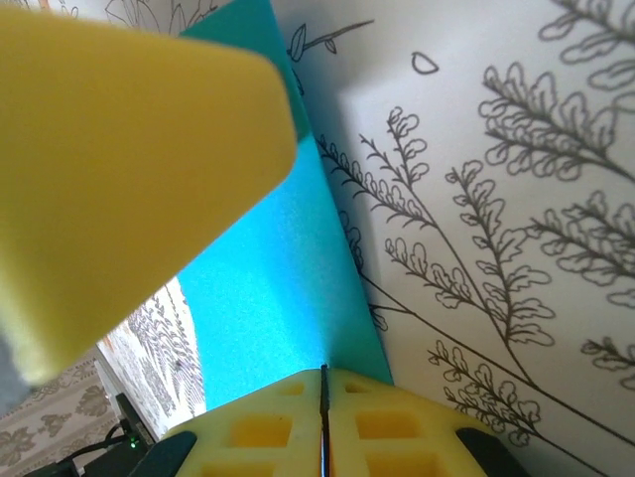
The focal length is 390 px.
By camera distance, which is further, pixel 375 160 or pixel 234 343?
pixel 234 343

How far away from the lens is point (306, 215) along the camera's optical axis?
77mm

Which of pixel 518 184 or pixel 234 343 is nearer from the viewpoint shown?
pixel 518 184

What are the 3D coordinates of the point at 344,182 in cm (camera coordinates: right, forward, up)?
(0.4, 6.9, 1.0)

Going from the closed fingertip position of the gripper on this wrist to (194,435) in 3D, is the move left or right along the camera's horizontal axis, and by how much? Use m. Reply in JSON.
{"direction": "left", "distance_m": 0.021}

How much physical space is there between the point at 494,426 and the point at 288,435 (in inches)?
1.38

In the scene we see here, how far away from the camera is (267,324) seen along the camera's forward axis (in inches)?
4.14

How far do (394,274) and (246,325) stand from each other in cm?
6.1

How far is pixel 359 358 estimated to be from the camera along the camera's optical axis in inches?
3.23

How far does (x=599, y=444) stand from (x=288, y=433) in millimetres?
47

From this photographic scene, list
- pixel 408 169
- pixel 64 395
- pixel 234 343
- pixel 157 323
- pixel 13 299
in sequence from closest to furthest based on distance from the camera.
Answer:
1. pixel 13 299
2. pixel 408 169
3. pixel 234 343
4. pixel 157 323
5. pixel 64 395

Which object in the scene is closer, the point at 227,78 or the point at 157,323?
the point at 227,78

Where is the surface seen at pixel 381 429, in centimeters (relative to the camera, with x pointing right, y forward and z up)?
(1.1, 7.1, -3.5)

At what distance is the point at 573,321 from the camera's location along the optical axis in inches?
1.87

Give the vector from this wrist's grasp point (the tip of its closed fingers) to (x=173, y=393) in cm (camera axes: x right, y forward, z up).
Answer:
(-9.9, 16.1, -6.7)

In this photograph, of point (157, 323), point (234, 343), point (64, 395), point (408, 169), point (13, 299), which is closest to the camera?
point (13, 299)

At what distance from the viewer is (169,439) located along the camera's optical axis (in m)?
0.060

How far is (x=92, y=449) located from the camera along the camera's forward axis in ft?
1.432

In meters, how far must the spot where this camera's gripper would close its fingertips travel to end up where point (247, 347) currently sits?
0.036

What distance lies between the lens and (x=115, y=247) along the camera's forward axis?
38 millimetres

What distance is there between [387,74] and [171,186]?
34 millimetres

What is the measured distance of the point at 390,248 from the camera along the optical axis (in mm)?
67

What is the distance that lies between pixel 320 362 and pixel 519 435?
4.6 centimetres

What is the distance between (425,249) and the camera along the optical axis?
6.1 cm

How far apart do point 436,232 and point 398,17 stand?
0.099ft

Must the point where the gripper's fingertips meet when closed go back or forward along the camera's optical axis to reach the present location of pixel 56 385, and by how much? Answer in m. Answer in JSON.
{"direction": "forward", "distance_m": 0.577}

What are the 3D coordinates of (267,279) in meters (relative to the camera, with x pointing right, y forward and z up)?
(-0.013, 0.096, -0.010)
